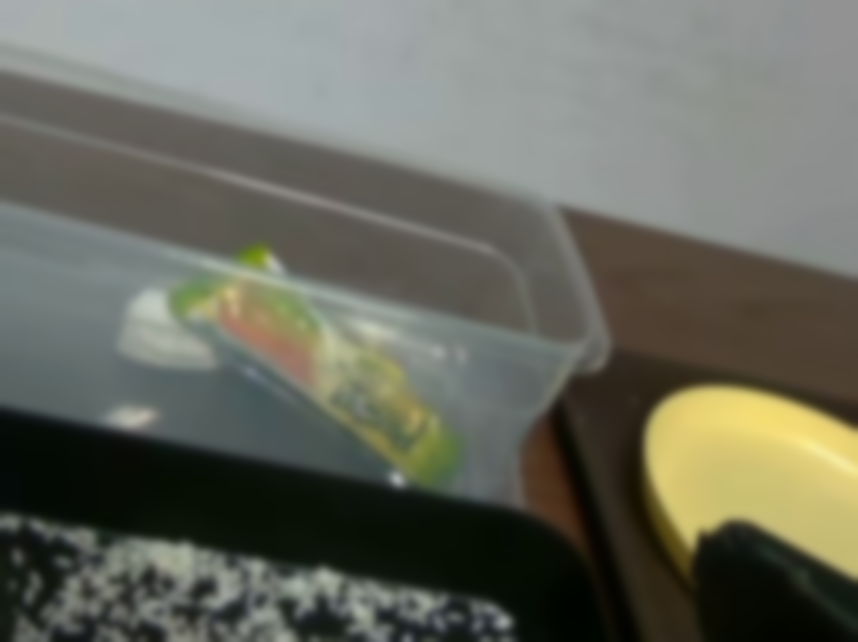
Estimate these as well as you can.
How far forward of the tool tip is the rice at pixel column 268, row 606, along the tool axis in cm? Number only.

12.3

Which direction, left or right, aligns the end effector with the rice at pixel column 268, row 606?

left

